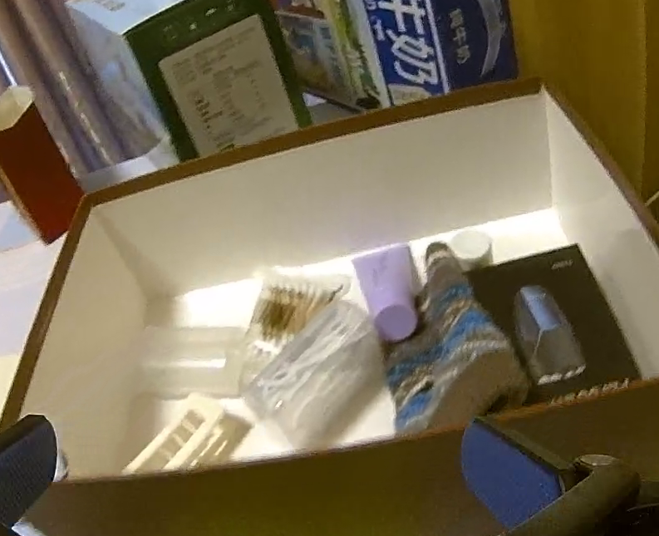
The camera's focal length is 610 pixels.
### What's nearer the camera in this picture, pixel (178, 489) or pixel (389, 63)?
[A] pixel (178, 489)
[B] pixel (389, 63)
[A] pixel (178, 489)

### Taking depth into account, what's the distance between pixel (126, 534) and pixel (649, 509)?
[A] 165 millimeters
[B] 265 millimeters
[B] 265 millimeters

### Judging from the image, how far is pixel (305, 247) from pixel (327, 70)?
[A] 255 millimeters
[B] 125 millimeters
[A] 255 millimeters

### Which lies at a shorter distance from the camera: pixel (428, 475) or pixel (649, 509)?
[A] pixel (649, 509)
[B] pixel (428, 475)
[A] pixel (649, 509)

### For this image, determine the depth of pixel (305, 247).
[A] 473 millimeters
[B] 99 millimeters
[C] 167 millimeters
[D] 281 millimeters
[A] 473 millimeters

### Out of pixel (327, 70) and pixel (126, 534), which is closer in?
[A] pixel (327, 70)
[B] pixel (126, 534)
[B] pixel (126, 534)

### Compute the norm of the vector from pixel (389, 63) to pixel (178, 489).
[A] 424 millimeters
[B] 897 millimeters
[A] 424 millimeters

